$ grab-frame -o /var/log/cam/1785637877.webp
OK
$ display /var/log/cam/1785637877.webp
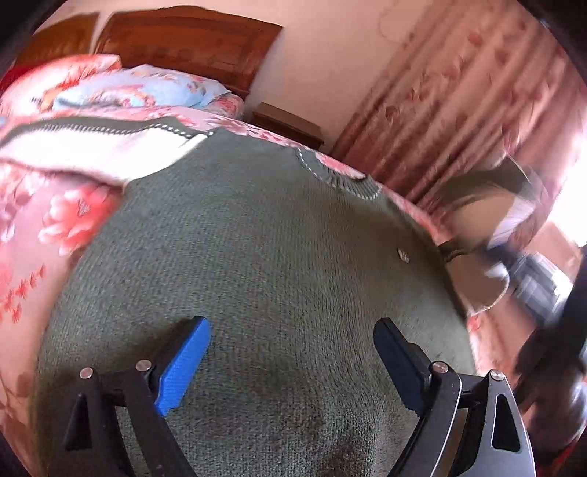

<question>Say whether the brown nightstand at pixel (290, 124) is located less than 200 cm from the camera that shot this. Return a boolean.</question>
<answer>True</answer>
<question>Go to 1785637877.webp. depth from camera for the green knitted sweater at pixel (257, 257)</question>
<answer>Maybe 15.8 cm.</answer>
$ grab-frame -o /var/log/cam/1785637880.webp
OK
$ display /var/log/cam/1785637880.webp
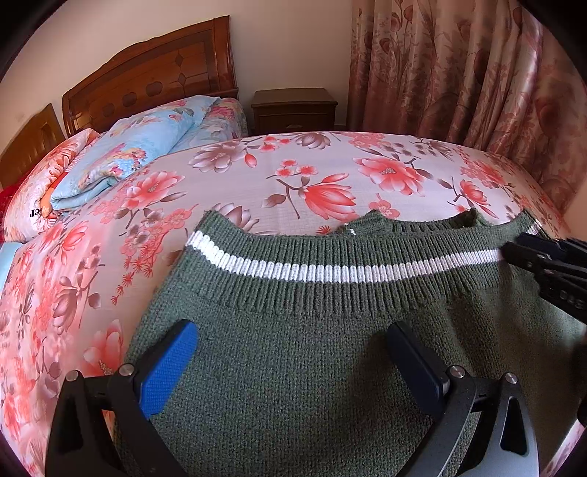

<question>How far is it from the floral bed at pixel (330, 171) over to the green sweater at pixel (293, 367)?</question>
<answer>19.6 cm or so.</answer>
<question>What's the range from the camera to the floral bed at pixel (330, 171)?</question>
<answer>I'd estimate 22.9 cm.</answer>
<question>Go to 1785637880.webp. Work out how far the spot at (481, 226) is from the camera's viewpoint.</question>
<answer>14.6 cm from the camera.</answer>
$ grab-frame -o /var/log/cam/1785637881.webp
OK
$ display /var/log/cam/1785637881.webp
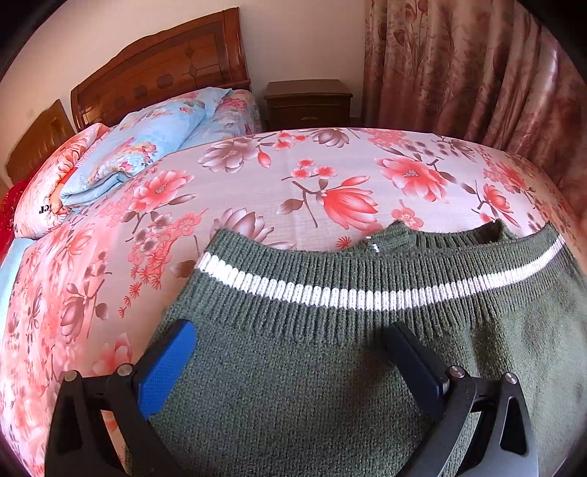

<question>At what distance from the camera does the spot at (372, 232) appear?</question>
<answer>It's 16.9 cm away.</answer>
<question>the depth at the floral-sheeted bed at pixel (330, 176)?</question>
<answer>Around 20.9 cm.</answer>
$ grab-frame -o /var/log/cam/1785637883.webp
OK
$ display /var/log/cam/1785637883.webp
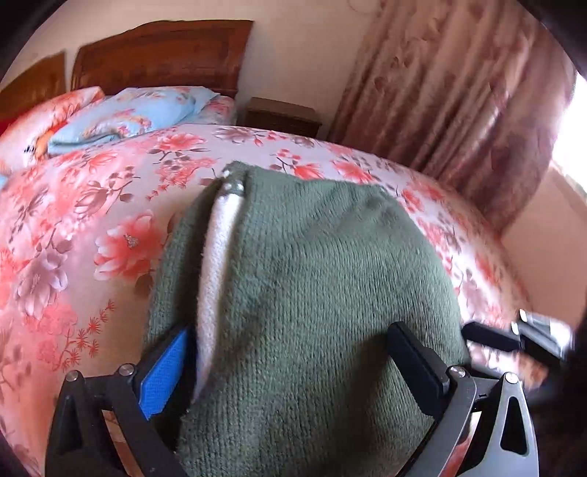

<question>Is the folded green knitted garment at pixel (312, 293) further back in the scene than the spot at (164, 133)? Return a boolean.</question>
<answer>False</answer>
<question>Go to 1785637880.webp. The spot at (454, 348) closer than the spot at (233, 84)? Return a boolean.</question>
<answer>True</answer>
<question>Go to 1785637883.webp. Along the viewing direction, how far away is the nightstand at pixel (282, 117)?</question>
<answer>Close to 117.6 cm.</answer>
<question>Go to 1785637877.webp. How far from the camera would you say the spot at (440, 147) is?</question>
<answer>Roughly 59.9 cm.</answer>
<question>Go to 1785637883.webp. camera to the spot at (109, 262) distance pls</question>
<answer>Around 14.8 cm.</answer>
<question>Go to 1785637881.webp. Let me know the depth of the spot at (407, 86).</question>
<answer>66.0 cm.</answer>
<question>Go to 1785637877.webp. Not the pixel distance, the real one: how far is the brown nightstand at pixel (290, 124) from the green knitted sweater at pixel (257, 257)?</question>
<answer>129.8 cm</answer>
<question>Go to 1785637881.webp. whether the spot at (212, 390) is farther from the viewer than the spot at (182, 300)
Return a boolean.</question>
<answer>False</answer>
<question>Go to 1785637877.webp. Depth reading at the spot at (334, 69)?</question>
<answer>113.1 cm from the camera.</answer>
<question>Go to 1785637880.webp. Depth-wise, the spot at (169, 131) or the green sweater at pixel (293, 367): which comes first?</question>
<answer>I'd say the green sweater at pixel (293, 367).</answer>
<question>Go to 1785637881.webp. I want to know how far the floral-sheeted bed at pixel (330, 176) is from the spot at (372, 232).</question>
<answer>Straight line: 7.5 cm.</answer>
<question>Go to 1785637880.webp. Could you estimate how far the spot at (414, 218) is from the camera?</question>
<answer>18.8 cm, roughly.</answer>
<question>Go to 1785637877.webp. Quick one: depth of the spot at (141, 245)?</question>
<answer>Somewhere near 11.7 cm.</answer>
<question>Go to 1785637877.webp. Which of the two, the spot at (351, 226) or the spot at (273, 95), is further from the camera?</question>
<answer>The farther one is the spot at (273, 95).</answer>
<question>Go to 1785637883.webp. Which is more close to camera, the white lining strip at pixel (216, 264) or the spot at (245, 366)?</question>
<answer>The spot at (245, 366) is nearer.</answer>
